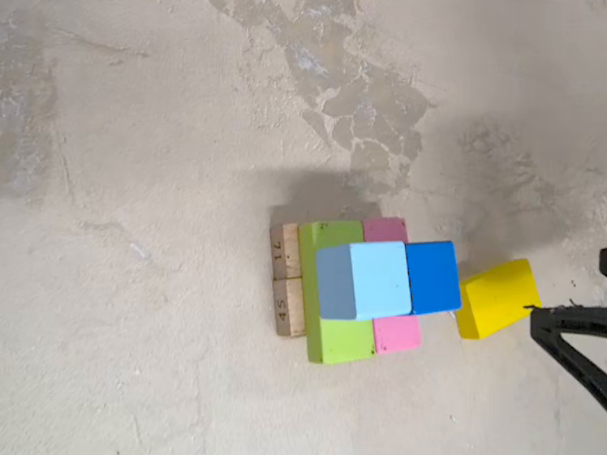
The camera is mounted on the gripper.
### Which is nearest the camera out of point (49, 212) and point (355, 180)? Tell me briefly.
Point (49, 212), I think.

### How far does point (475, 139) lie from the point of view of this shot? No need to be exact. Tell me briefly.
Depth: 373 mm.

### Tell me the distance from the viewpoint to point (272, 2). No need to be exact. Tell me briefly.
302 mm, roughly.

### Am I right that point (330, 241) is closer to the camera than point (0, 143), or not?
no

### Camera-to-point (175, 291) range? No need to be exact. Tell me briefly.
Point (175, 291) sits about 256 mm away.

